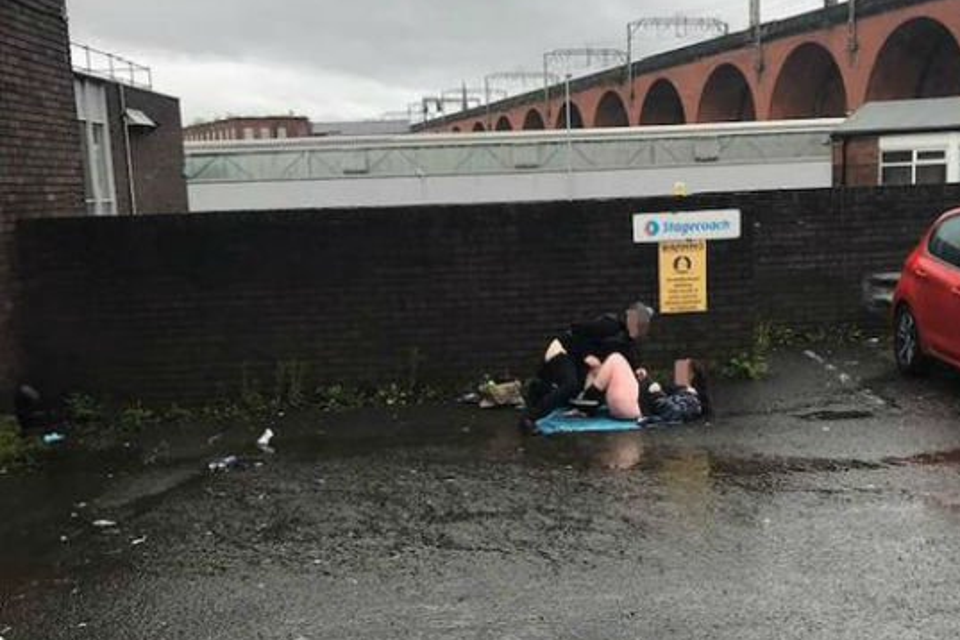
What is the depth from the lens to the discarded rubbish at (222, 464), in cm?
717.8
